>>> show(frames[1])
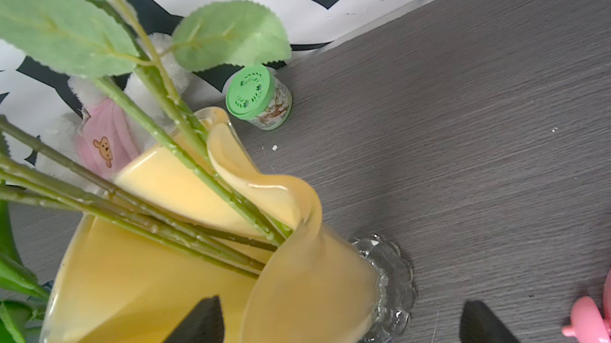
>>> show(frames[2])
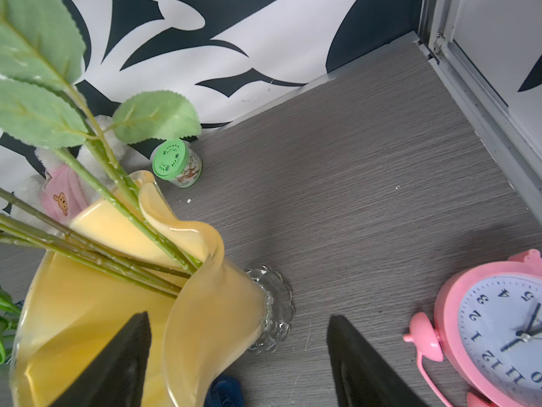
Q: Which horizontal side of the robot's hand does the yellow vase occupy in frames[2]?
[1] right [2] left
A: [2] left
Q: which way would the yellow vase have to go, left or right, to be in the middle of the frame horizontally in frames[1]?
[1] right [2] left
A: [1] right
